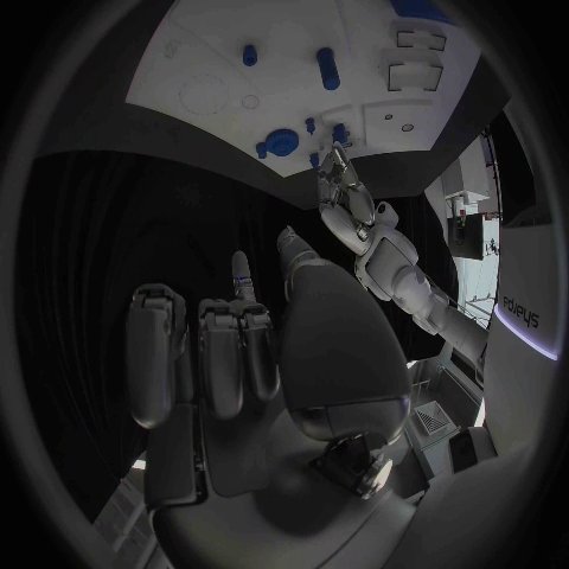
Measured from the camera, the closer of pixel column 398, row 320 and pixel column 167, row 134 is pixel column 167, row 134.
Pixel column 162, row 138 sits 18 cm from the camera.
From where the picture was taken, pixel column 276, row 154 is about 27 cm away.
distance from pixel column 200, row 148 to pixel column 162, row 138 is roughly 8 cm
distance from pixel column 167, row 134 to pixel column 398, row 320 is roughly 148 cm
